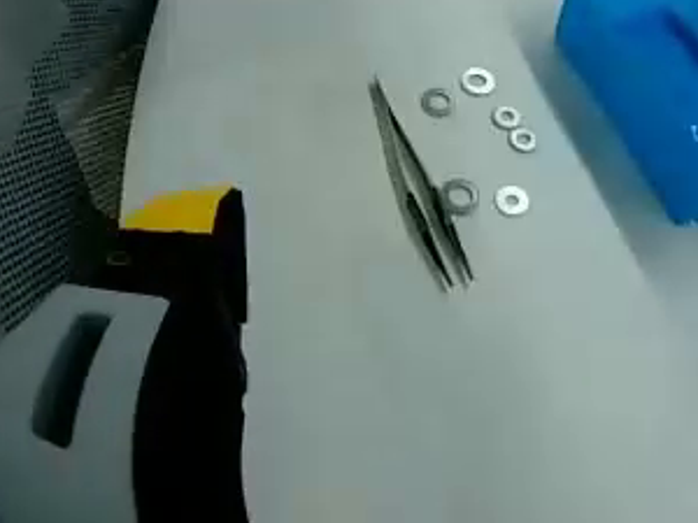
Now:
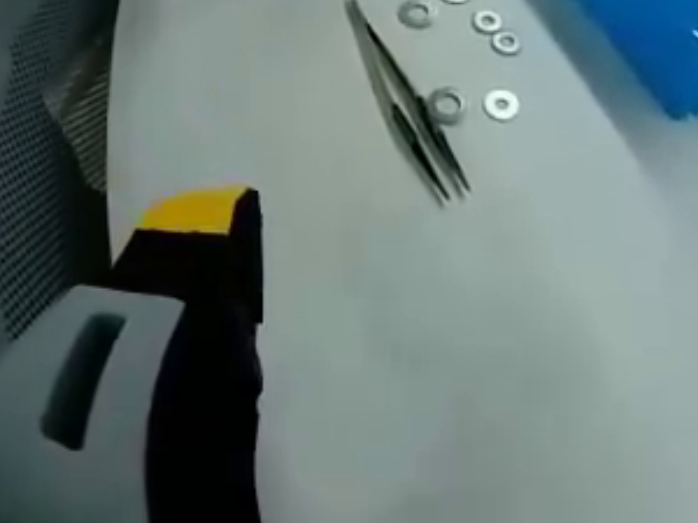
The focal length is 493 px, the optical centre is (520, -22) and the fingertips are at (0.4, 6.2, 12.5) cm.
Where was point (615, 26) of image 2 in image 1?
[631, 131]
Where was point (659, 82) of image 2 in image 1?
[669, 189]
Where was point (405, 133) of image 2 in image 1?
[417, 221]
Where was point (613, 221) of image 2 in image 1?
[610, 321]
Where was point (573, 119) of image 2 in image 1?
[581, 220]
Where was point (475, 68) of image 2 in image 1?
[490, 162]
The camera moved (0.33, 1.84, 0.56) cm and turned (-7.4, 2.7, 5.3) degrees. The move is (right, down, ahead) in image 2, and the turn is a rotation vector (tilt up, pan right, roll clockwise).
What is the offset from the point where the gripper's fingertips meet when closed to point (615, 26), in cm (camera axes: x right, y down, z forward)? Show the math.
In image 1: (631, 131)
Lens distortion: too large to triangulate
Estimated depth ≈ 25.6 cm
Right of the camera = (x - centre x) * depth / focal length = (615 - 520) * 25.6 / 493 = 4.9 cm
Down from the camera = (y - centre y) * depth / focal length = (26 - (-22)) * 25.6 / 493 = 2.5 cm
Offset = (right, down, depth) - fingertips = (4.9, 2.5, 25.6) - (0.4, 6.2, 12.5) = (4.5, -3.7, 13.1) cm
Between the fingers? no
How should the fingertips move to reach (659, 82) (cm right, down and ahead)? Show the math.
In image 1: (669, 189)
Lens distortion: too large to triangulate
Estimated depth ≈ 23.2 cm
Right of the camera ≈ 6.9 cm
Down from the camera ≈ 5.1 cm
Offset = (right, down, depth) - fingertips = (6.9, 5.1, 23.2) - (0.4, 6.2, 12.5) = (6.5, -1.1, 10.7) cm
Between the fingers? no
